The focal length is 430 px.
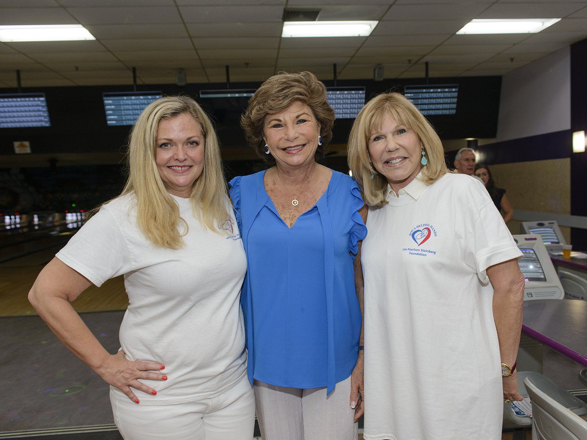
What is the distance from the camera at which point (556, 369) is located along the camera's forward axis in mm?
3087

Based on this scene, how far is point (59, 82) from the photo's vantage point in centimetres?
607

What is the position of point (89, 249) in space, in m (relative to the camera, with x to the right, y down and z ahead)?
(-0.55, 0.08, 1.18)

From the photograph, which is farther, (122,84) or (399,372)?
(122,84)

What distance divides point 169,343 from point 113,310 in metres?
4.07

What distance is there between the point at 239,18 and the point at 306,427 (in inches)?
145

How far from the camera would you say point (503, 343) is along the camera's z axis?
1270 millimetres

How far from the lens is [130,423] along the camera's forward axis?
1.27 meters

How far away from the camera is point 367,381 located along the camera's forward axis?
4.46 ft

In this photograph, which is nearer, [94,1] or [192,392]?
[192,392]

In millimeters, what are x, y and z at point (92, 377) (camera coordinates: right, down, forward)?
(-1461, 1146, 3170)

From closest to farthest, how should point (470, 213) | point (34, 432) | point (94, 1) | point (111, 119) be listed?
point (470, 213) → point (34, 432) → point (94, 1) → point (111, 119)

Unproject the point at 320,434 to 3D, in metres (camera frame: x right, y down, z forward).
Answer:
(0.09, 0.69, 1.40)

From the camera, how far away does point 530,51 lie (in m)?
5.46

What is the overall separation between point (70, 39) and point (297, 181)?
410cm

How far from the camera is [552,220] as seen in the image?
18.4 feet

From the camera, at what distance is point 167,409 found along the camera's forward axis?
4.11 feet

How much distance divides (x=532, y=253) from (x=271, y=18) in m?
3.02

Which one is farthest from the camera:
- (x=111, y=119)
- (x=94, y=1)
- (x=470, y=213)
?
(x=111, y=119)

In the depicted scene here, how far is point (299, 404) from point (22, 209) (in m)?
15.7

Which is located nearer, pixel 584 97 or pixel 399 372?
pixel 399 372

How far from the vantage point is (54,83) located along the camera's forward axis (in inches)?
241

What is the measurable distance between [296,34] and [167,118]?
12.1ft
